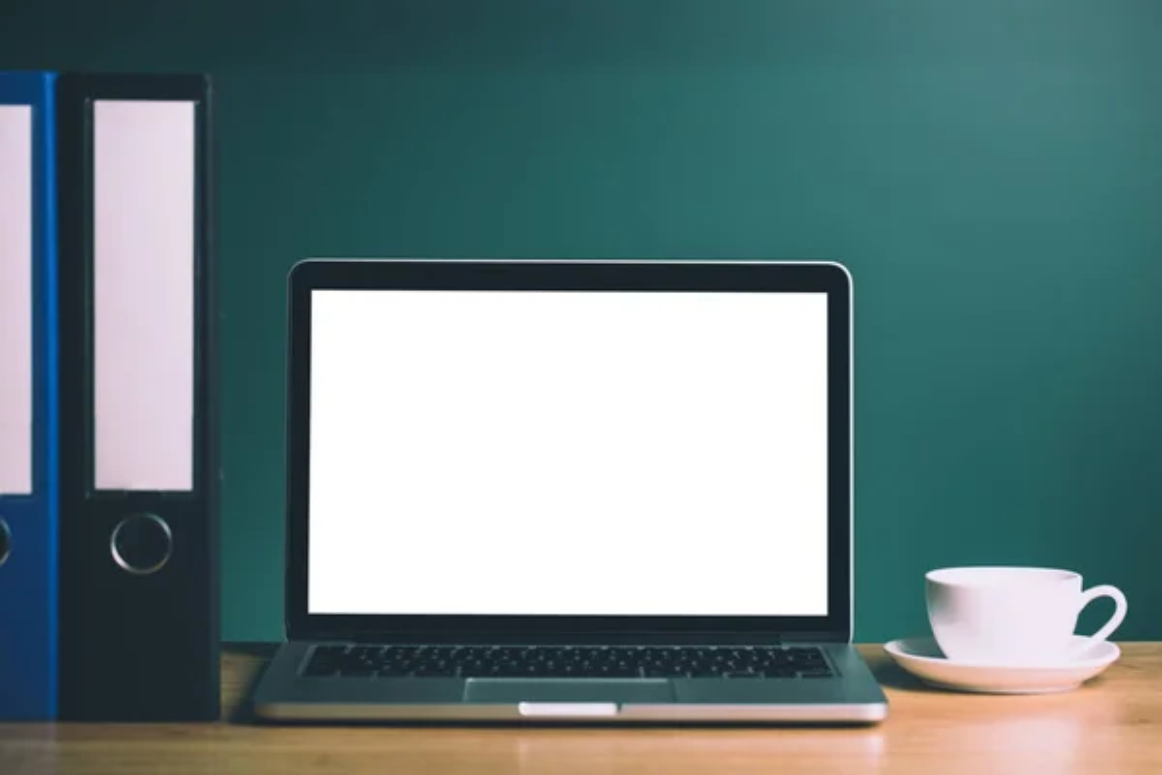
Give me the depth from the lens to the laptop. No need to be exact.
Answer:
around 47 inches
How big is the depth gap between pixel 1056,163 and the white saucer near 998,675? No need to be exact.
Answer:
around 7 inches
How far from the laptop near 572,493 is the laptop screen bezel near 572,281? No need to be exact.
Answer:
around 5 inches
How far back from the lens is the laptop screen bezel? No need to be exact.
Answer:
around 47 inches
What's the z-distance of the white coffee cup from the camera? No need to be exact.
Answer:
around 45 inches
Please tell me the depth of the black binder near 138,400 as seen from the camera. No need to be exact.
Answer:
around 42 inches
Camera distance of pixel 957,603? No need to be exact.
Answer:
around 45 inches
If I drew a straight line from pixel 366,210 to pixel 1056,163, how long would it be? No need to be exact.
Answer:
around 17 inches
